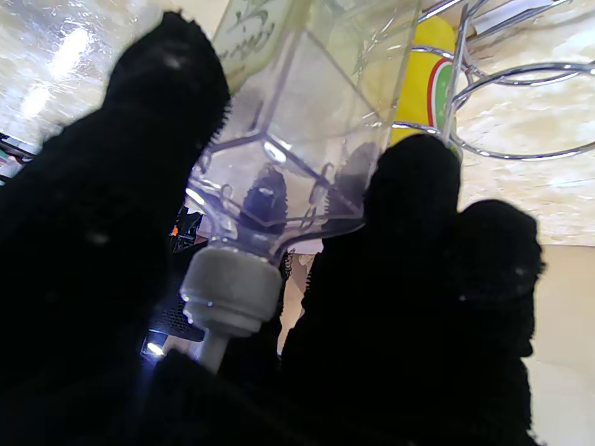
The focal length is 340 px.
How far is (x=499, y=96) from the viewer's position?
0.213 metres

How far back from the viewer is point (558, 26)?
0.160 meters

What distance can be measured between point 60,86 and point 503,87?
1.405 ft

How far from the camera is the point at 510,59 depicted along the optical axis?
0.185 meters

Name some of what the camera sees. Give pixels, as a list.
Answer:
- clear seasoning bottle (304, 124)

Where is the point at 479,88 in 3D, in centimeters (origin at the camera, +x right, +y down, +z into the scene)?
(11.4, -8.4, 21.1)

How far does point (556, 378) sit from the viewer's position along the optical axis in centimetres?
38.6

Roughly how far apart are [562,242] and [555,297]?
0.072m

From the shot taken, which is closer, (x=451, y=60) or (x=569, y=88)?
(x=451, y=60)

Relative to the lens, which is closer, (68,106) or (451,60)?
(451,60)

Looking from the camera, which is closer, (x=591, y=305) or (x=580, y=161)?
(x=580, y=161)

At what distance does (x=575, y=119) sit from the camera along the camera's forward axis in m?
0.214

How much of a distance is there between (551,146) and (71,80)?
17.49 inches

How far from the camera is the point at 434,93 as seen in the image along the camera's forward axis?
15.5 centimetres

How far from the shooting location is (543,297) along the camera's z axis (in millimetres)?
429

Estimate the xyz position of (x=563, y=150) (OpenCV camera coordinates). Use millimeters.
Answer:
(195, -53, 246)

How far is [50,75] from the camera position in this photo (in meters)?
0.355

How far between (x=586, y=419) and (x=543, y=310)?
12.3 cm
